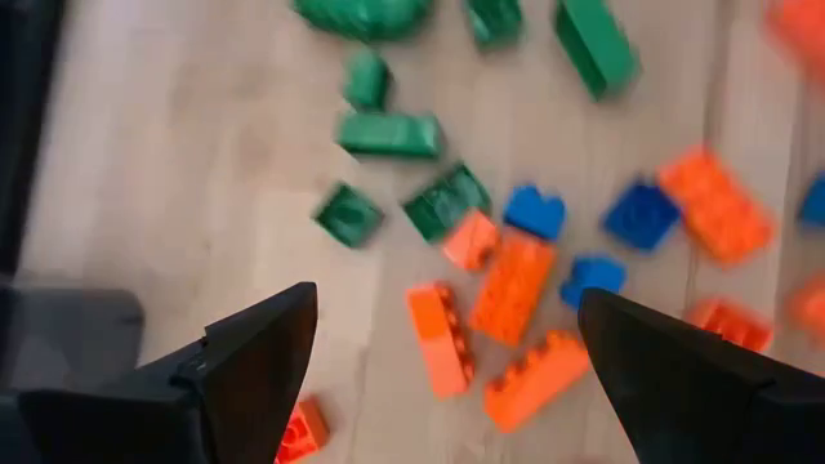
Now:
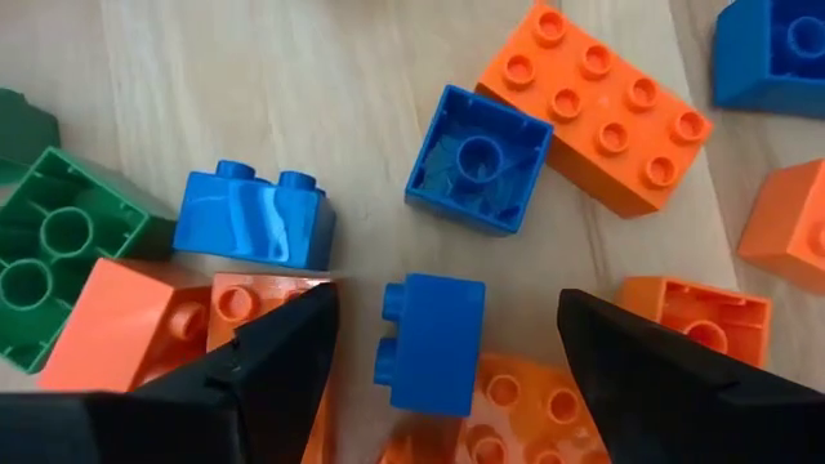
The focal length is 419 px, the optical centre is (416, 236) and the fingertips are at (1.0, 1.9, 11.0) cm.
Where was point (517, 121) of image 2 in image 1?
[667, 204]
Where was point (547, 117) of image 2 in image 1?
[688, 204]
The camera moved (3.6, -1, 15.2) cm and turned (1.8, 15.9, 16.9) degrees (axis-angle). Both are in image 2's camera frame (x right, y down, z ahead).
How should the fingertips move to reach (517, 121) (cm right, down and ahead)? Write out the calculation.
Match in image 1: (667, 204)
Lens distortion: small
Without the rotation = (667, 204) rotated by (-1.8, -15.9, -16.9) degrees = (514, 172)
Disparity in y = 172 - 121 = 51 px
Pixels from centre = 172 - 236 = -64 px
Depth = (focal length × move down - pixels from centre × move ahead) / disparity = (419 × (-1) - (-64) × 15.2) / 51 = (-419 - (-972.8)) / 51 = 553.8 / 51 = 10.9 cm
Right of the camera = (x - centre x) × depth / focal length = (517 - 416) × 10.9 / 419 = 2.6 cm
Down from the camera = (y - centre y) × depth / focal length = (121 - 236) × 10.9 / 419 = -3.0 cm
From the fingertips = (right, down, depth) - fingertips = (2.6, -3.0, 10.9) - (1.0, 1.9, 11.0) = (1.6, -4.9, -0.1) cm
Between the fingers? no
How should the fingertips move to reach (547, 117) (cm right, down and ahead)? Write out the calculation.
Match in image 1: (688, 204)
Lens distortion: small
Without the rotation = (688, 204) rotated by (-1.8, -15.9, -16.9) degrees = (530, 168)
Disparity in y = 168 - 117 = 51 px
Pixels from centre = 168 - 236 = -68 px
Depth = (focal length × move down - pixels from centre × move ahead) / disparity = (419 × (-1) - (-68) × 15.2) / 51 = (-419 - (-1033.6)) / 51 = 614.6 / 51 = 12.1 cm
Right of the camera = (x - centre x) × depth / focal length = (547 - 416) × 12.1 / 419 = 3.8 cm
Down from the camera = (y - centre y) × depth / focal length = (117 - 236) × 12.1 / 419 = -3.4 cm
From the fingertips = (right, down, depth) - fingertips = (3.8, -3.4, 12.1) - (1.0, 1.9, 11.0) = (2.8, -5.3, 1.1) cm
Between the fingers? no
